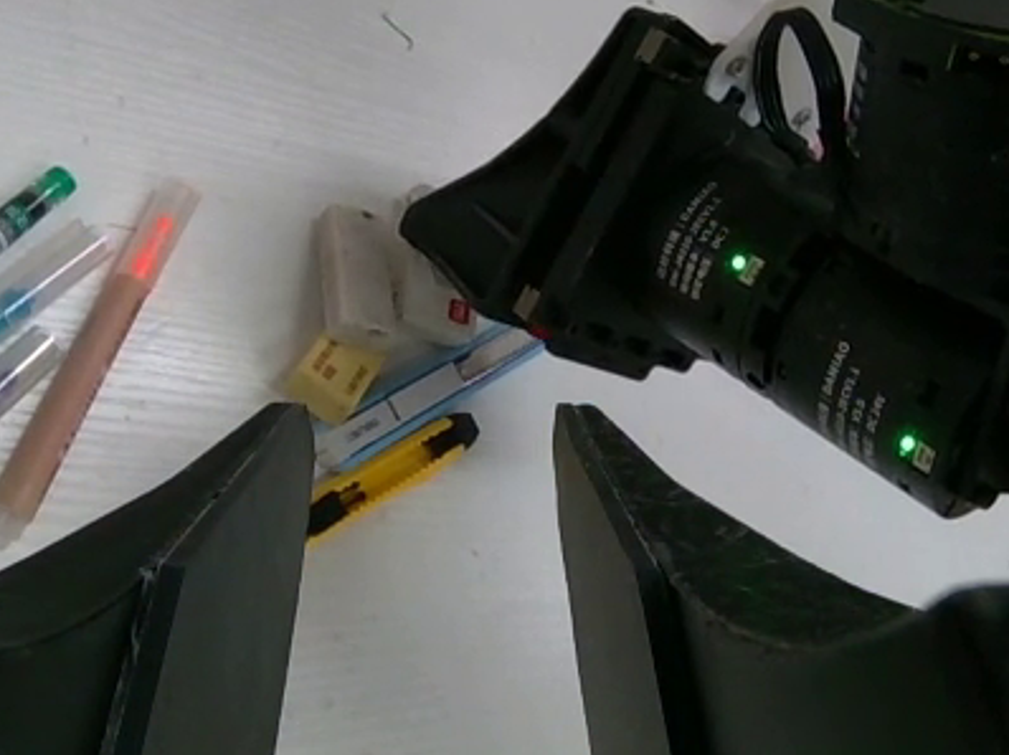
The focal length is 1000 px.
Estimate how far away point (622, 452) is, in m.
0.118
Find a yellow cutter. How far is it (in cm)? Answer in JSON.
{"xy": [391, 472], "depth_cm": 33.2}
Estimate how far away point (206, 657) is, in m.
0.090
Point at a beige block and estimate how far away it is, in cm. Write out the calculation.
Location: (333, 378)
Edges: (302, 355), (364, 395)
Apparent span = sqrt((364 - 302)^2 + (395 - 355)^2) = 74 px
Actual span ≈ 2.3 cm
Depth = focal length * actual span / apparent span = 1000 * 2.3 / 74 = 31.1 cm
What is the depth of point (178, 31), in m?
0.340
